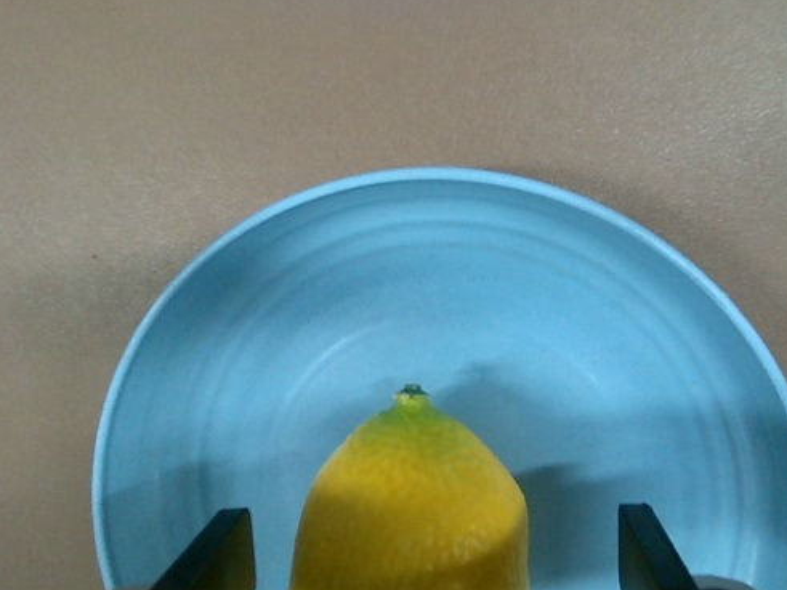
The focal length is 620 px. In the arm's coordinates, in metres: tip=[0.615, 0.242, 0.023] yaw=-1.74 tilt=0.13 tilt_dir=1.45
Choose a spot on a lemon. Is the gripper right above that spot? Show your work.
Lemon: pixel (411, 542)
Going straight down, the gripper lands at: (437, 513)
Gap right in the image ≈ 0.000 m
Gap up in the image ≈ 0.009 m (as if seen from straight overhead; perspective puts the point's pixel below the landing spot)
Image right, in the arm's axes = (cos(yaw), sin(yaw)) = (cos(-1.74), sin(-1.74)) = (-0.168, -0.986)
Image up, in the arm's axes = (-sin(yaw), cos(yaw)) = (0.986, -0.168)
Move = gap right × image right + gap up × image up = 0.000 × (-0.168, -0.986) + 0.009 × (0.986, -0.168) = (0.009, -0.002) m
Target = tip + move = (0.615, 0.242) + (0.009, -0.002) = (0.624, 0.240) m
Distance to move = √(0.009² + (-0.002)²) = 0.009 m
Lined up (within 0.02 m)? 0.009 < 0.02, so yes
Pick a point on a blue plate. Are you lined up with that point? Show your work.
Blue plate: pixel (252, 334)
Going straight down, the gripper lands at: (437, 513)
Gap right in the image ≈ -0.058 m
Gap up in the image ≈ 0.044 m
Image right, in the arm's axes = (cos(yaw), sin(yaw)) = (cos(-1.74), sin(-1.74)) = (-0.168, -0.986)
Image up, in the arm's axes = (-sin(yaw), cos(yaw)) = (0.986, -0.168)
Move = gap right × image right + gap up × image up = -0.058 × (-0.168, -0.986) + 0.044 × (0.986, -0.168) = (0.053, 0.050) m
Target = tip + move = (0.615, 0.242) + (0.053, 0.050) = (0.668, 0.292) m
Distance to move = √(0.053² + 0.050²) = 0.073 m
Lined up (within 0.02 m)? 0.073 ≥ 0.02, so no
